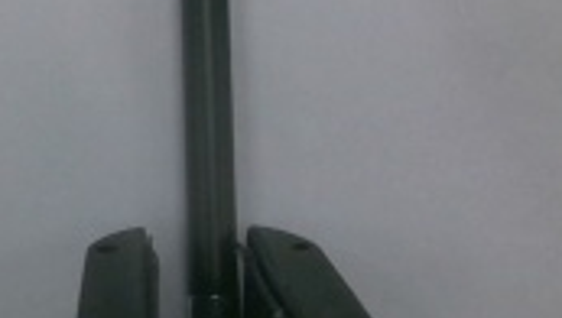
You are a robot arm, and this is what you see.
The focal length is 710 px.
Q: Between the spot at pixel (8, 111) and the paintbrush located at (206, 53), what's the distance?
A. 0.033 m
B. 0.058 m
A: A.
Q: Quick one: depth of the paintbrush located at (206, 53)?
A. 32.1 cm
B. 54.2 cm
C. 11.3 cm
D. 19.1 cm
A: C.
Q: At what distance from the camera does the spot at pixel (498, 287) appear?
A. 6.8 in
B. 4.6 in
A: B.
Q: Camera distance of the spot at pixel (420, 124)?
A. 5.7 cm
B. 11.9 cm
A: B.
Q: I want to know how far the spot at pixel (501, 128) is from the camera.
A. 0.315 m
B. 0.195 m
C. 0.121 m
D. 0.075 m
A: C.
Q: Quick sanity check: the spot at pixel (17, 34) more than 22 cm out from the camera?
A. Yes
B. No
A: B.
